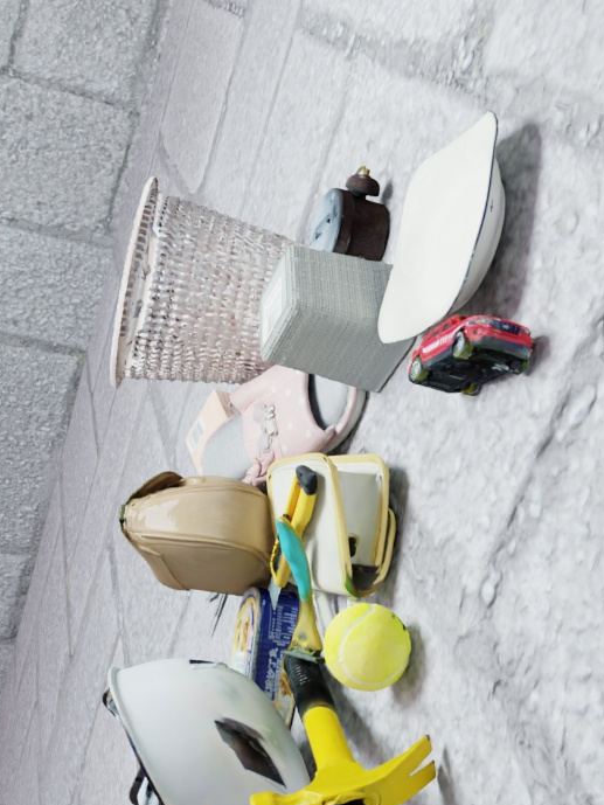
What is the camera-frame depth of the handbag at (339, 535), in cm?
92.4
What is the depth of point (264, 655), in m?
1.016
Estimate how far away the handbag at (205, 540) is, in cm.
106.2
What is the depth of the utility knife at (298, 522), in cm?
92.9
